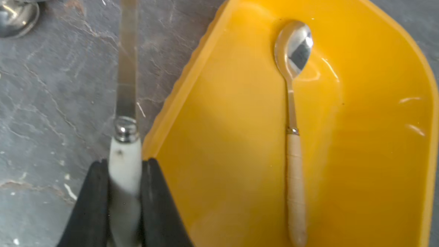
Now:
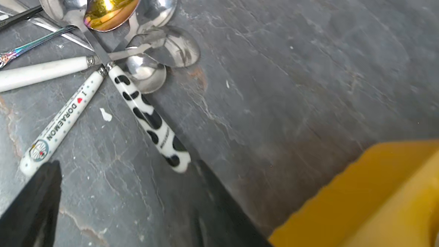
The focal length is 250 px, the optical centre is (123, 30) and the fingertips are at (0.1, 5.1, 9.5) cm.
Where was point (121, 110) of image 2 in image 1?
[8, 63]
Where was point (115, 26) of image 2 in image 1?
out of view
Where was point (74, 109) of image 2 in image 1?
out of view
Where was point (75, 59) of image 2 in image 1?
out of view
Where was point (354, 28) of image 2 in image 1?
out of view
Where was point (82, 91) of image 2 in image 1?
out of view
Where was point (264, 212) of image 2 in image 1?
[160, 90]
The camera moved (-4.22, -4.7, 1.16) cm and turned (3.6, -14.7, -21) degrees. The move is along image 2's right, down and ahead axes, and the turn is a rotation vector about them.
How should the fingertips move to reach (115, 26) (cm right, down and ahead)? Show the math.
In image 1: out of view, so can't triangulate
Estimated depth ≈ 21.0 cm
Right of the camera = (x - centre x) × depth / focal length = (115 - 123) × 21.0 / 250 = -0.7 cm
Down from the camera = (y - centre y) × depth / focal length = (26 - 30) × 21.0 / 250 = -0.3 cm
From the fingertips = (right, down, depth) - fingertips = (-0.7, -0.3, 21.0) - (0.1, 5.1, 9.5) = (-0.8, -5.4, 11.5) cm
Between the fingers? no
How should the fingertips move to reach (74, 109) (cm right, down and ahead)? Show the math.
In image 1: out of view, so can't triangulate
Estimated depth ≈ 18.8 cm
Right of the camera ≈ -3.7 cm
Down from the camera ≈ 5.6 cm
From the fingertips = (right, down, depth) - fingertips = (-3.7, 5.6, 18.8) - (0.1, 5.1, 9.5) = (-3.8, 0.5, 9.3) cm
Between the fingers? no
